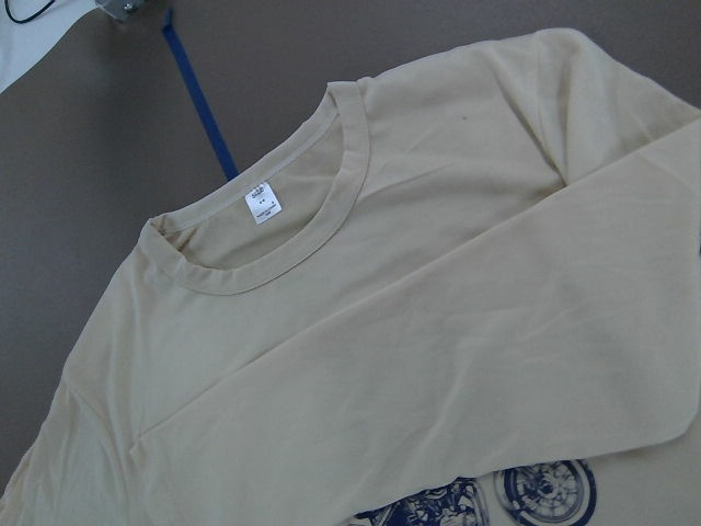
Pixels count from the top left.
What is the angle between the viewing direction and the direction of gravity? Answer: 20 deg
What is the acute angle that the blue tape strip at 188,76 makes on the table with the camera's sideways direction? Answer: 66 deg
